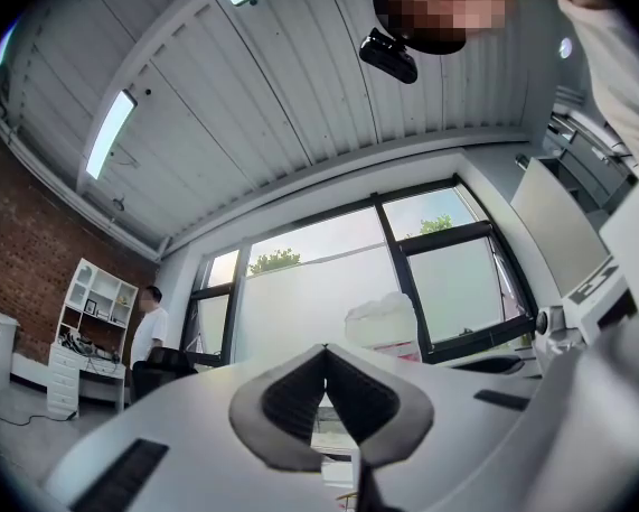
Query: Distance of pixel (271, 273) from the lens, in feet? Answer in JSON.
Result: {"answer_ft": 5.8}
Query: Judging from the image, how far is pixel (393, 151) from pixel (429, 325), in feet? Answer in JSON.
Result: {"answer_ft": 5.0}
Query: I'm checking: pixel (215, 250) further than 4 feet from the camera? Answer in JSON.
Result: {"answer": true}
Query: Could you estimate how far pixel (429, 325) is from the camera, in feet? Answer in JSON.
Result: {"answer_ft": 3.2}
